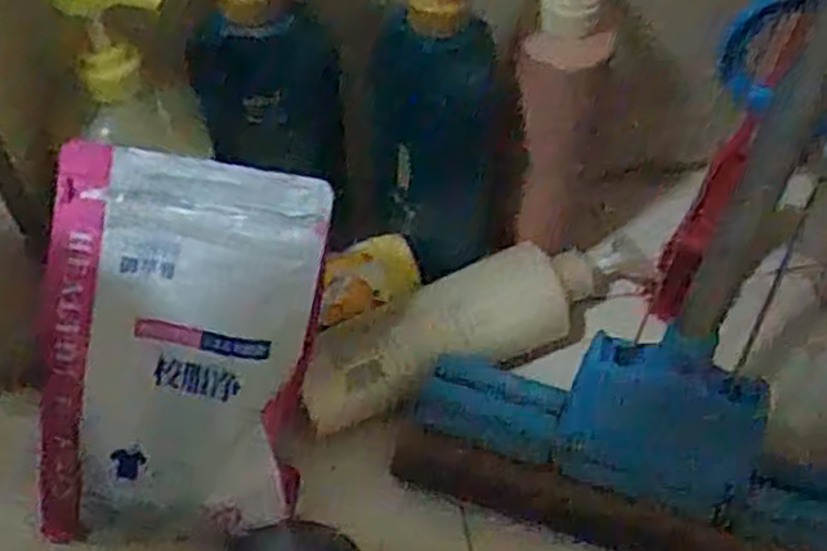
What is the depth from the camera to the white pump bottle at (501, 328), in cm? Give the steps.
Edges: (302, 397), (639, 248)
Actual span across the line of sight ≈ 25.1 cm
Span in the image = sqrt((639 - 302)^2 + (397 - 248)^2) = 368 px
Focal length ≈ 860 px
Distance from the camera = focal length * actual span / span in the image = 860 * 25.1 / 368 = 58.7 cm
